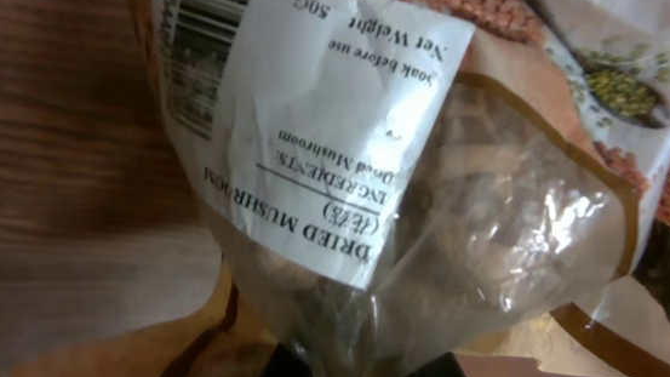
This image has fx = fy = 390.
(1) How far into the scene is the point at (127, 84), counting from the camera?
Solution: Close to 171mm.
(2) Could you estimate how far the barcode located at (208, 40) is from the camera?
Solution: It's roughly 51mm from the lens.
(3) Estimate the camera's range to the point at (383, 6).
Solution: It's 48mm away.
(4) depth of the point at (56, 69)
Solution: Roughly 161mm from the viewpoint.
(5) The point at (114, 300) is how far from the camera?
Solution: It's 191mm away.
